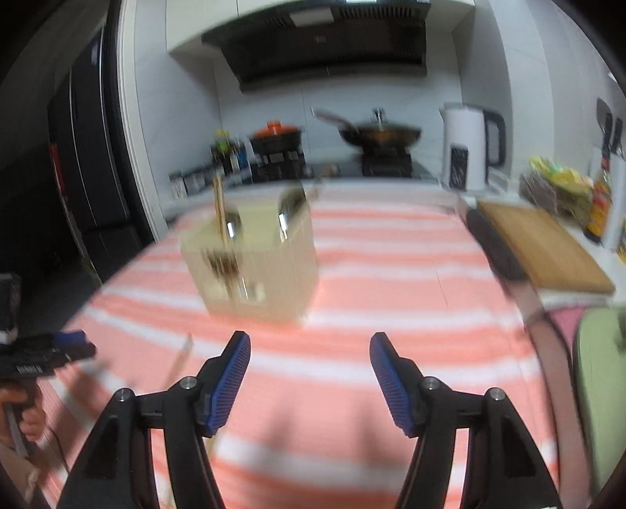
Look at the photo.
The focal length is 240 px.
Of the two, the surface at column 123, row 357 and the surface at column 387, row 410, the one nearest the camera is the surface at column 387, row 410.
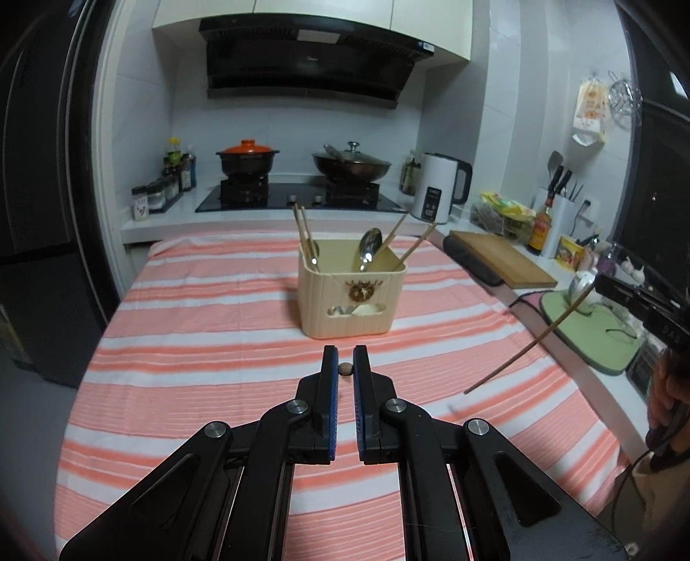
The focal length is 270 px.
Of the two, the surface at column 192, row 119 and the surface at column 449, row 335, the one nearest the camera is the surface at column 449, row 335.
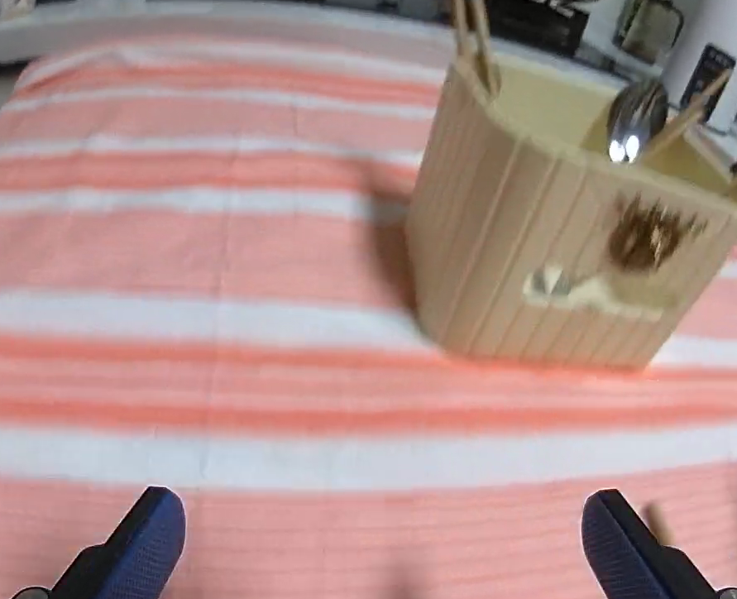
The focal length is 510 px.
Of the two, the surface at column 196, row 505 and the surface at column 555, row 451, the one nearest the camera is the surface at column 196, row 505.
